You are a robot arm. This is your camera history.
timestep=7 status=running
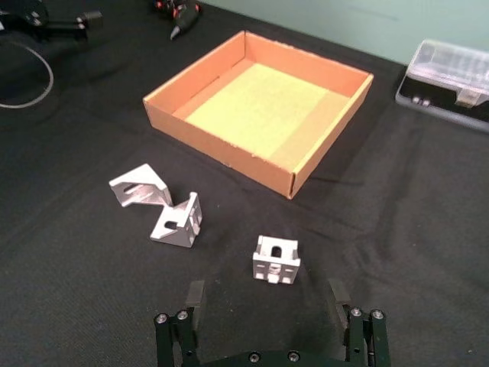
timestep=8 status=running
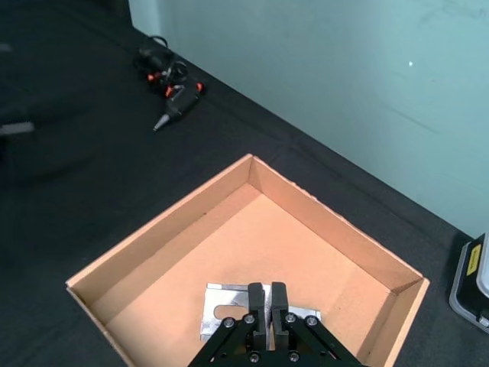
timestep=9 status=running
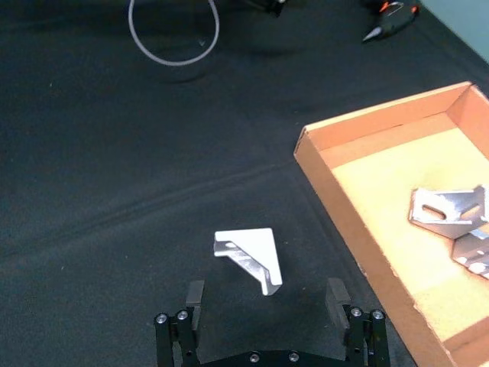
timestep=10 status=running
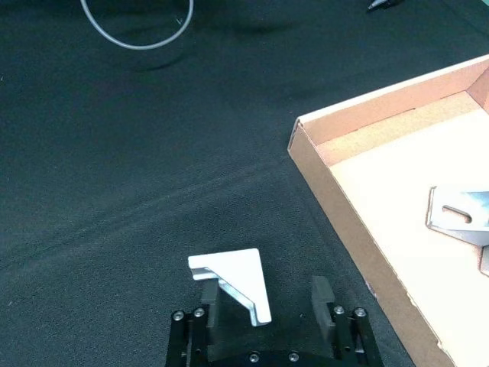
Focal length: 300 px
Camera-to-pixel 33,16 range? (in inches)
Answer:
It's about 11.4 in away.
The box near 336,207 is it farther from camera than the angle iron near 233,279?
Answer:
Yes
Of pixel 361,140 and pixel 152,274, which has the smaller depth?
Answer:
Pixel 152,274.
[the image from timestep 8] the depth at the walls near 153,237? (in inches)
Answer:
That's 10.1 in.
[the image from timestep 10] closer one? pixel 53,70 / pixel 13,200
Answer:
The nearer one is pixel 13,200.
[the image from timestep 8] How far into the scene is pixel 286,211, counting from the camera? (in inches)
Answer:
About 12.8 in.
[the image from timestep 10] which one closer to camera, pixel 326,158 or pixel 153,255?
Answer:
Pretty sure it's pixel 153,255.
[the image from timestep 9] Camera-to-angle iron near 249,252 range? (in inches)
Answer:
7.8 in or so.
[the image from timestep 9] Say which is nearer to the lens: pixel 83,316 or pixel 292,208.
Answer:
Pixel 83,316 is the nearer one.
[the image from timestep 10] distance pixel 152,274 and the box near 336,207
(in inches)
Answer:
5.0 in or so.
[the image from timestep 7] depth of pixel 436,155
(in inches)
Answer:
It's roughly 13.6 in from the lens.
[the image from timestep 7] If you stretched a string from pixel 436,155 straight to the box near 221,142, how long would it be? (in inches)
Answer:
It's about 9.8 in.
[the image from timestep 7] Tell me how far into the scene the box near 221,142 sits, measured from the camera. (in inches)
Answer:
The box near 221,142 sits about 12.1 in away.
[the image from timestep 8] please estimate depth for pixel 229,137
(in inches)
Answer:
Estimated at 15.5 in.
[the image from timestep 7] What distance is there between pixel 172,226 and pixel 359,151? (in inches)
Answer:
About 8.9 in apart.
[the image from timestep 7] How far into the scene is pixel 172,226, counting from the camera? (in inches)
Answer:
I'd say 11.3 in.
